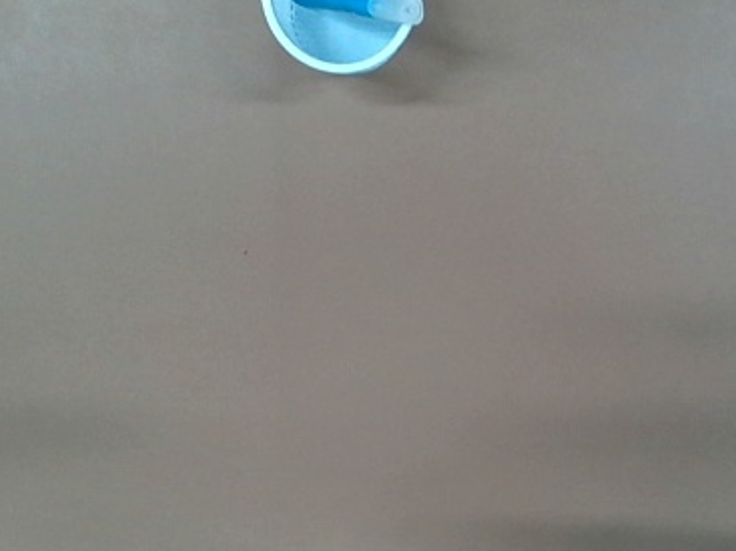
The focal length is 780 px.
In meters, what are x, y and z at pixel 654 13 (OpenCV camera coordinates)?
(0.198, -0.181, 0.537)

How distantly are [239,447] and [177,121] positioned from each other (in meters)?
0.251

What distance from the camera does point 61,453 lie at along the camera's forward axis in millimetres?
618

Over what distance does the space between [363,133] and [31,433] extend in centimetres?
35.0

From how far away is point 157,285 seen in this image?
0.588 m

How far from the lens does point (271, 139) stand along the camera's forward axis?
565 mm

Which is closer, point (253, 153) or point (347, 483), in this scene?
point (253, 153)

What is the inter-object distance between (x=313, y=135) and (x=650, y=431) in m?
0.344

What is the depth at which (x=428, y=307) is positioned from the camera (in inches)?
22.93

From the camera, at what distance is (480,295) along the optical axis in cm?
57.9

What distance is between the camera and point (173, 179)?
1.882 feet

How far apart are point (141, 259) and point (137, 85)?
0.407 feet

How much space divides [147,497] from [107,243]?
0.676ft

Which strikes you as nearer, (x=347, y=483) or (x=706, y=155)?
(x=706, y=155)

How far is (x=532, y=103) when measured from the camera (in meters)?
0.552

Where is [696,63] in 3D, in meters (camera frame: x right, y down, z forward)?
(0.231, -0.149, 0.541)

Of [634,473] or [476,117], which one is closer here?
[476,117]

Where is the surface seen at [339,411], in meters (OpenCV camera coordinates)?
(-0.022, 0.107, 0.601)

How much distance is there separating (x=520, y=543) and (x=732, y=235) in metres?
0.294

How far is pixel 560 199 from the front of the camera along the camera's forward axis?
56.3cm

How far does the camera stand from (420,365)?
0.591 meters
